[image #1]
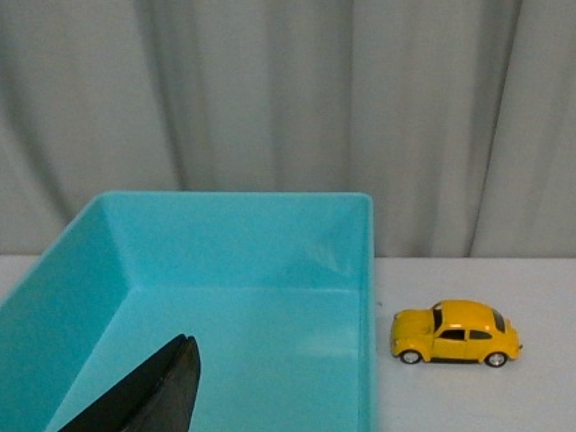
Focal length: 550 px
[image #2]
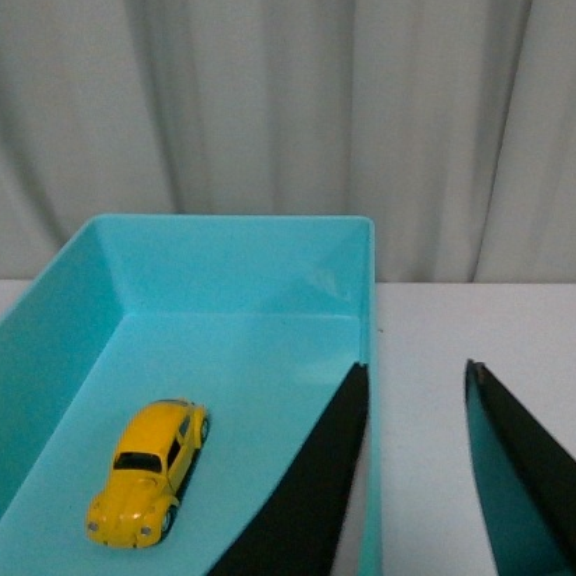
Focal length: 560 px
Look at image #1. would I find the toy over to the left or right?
right
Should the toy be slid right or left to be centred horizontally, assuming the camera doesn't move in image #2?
right
